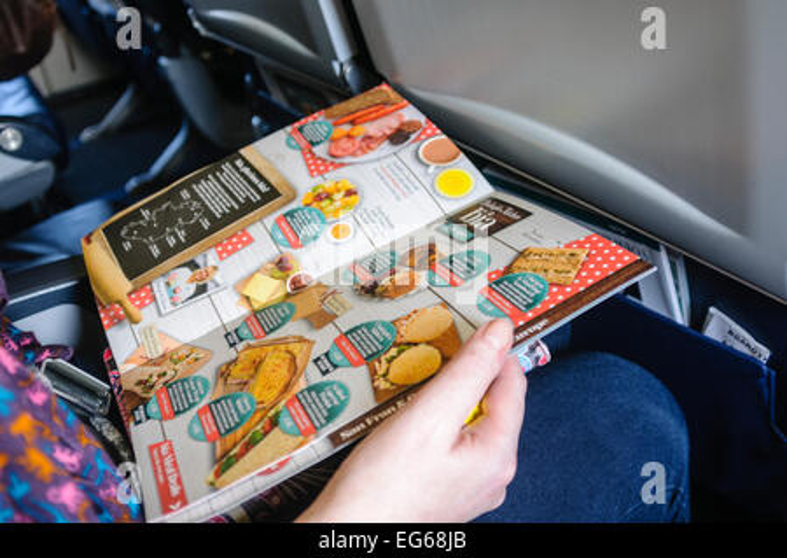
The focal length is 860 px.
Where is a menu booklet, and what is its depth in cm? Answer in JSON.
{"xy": [336, 305], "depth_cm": 49.9}
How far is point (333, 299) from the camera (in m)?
0.50
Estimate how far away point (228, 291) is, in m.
0.53
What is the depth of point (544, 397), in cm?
52.8
